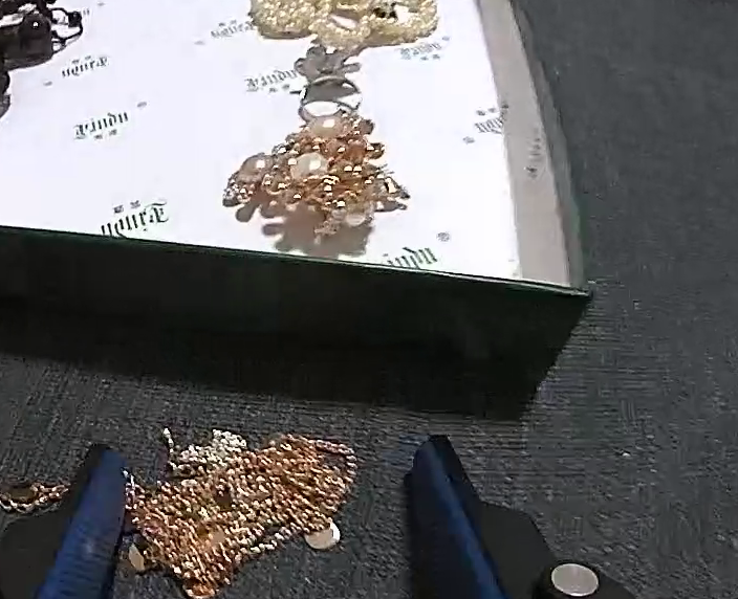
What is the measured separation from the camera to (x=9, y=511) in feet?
0.369

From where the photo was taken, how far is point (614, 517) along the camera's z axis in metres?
0.126

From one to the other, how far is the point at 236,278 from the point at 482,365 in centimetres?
5.5

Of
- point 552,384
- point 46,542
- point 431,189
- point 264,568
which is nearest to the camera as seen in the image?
point 46,542

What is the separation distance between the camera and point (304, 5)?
22.5cm

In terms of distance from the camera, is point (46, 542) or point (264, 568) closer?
point (46, 542)

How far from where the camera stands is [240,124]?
19.2 cm

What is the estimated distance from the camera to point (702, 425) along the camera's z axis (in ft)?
0.465

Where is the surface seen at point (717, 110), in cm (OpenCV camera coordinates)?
(15.5, -8.0, 24.2)

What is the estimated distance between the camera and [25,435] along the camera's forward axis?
123 mm

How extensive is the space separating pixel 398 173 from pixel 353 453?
0.087 metres

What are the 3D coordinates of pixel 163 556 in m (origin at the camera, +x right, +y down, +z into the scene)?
(-0.038, 0.049, 0.111)

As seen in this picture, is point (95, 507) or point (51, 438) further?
point (51, 438)

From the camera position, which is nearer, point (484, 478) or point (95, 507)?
point (95, 507)

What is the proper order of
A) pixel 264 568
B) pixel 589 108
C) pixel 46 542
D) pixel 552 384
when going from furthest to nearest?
pixel 589 108 → pixel 552 384 → pixel 264 568 → pixel 46 542

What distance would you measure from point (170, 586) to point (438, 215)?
115mm

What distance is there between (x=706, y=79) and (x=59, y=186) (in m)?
0.277

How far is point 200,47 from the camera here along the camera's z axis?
220mm

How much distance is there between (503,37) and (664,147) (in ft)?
0.231

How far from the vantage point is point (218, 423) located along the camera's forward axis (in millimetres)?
131

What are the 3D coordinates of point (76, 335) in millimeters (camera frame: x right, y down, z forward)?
(-69, 9, 140)

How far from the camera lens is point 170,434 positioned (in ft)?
0.421

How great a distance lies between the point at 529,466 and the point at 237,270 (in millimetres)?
74
